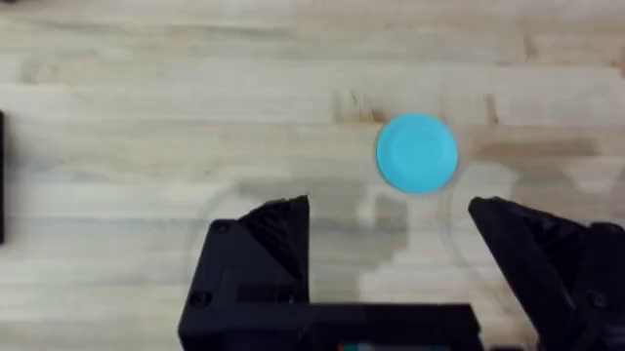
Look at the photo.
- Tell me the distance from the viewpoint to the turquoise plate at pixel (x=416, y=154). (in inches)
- Estimated at 19.7 inches.
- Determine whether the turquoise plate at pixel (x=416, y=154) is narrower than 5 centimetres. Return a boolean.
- False
